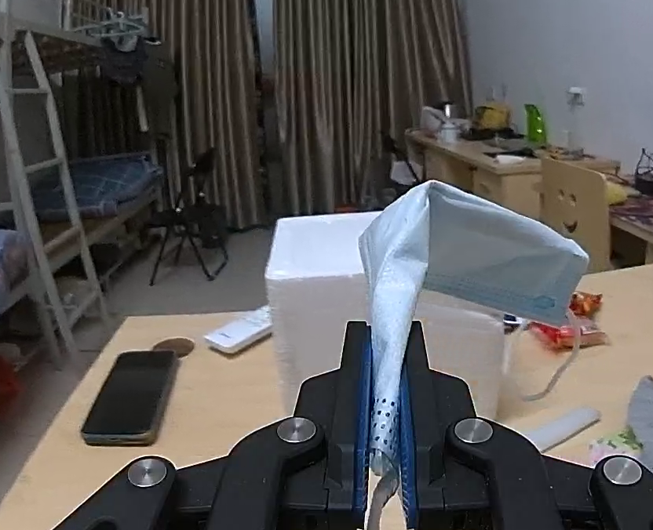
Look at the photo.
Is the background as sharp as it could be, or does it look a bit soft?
The background looks a bit soft and lacks fine detail.

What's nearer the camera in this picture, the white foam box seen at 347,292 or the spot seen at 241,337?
The white foam box is nearer the lens.

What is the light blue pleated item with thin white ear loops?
A disposable face mask

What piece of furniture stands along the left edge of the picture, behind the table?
A metal bunk bed with a ladder

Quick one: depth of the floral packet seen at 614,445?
13.0 in.

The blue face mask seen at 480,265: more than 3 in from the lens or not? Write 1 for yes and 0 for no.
1

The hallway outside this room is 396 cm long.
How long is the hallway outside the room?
396 cm

